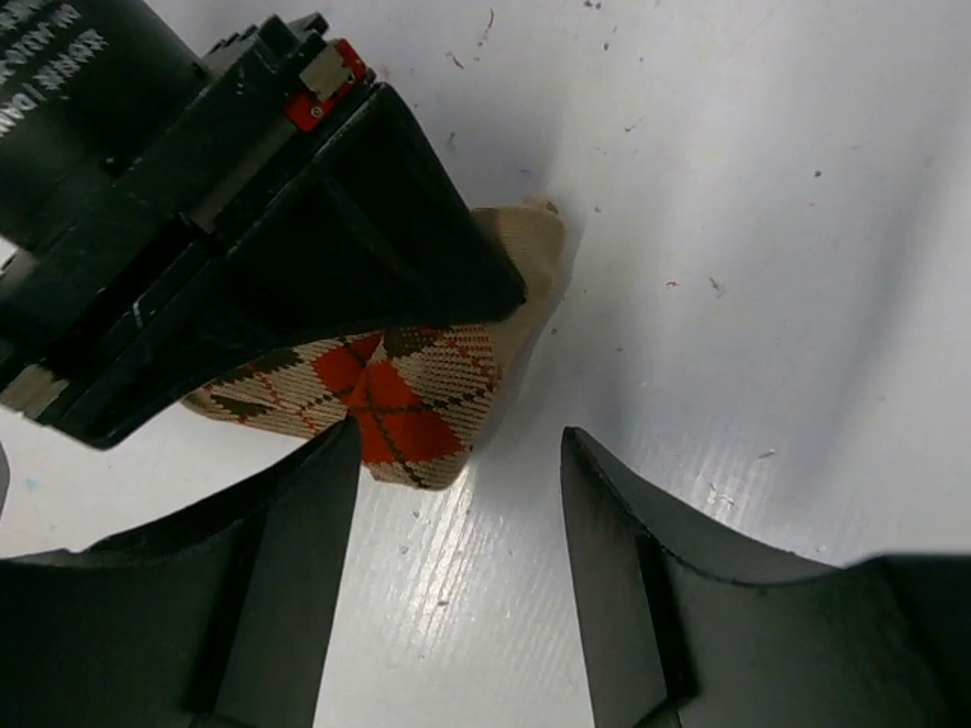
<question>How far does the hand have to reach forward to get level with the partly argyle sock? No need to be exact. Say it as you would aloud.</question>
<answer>Three centimetres</answer>
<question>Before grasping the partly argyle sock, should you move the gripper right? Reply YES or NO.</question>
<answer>NO</answer>
